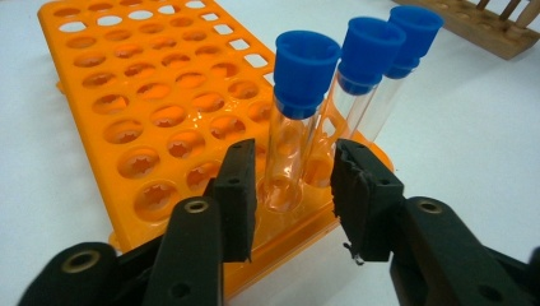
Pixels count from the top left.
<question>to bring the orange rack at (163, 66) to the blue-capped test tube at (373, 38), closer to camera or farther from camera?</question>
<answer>closer</answer>
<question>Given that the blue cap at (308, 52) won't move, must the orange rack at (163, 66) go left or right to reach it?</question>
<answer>right</answer>
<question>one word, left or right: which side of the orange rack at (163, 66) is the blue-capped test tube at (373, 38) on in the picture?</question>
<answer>right</answer>
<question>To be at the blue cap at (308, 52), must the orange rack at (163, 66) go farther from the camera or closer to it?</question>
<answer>closer</answer>
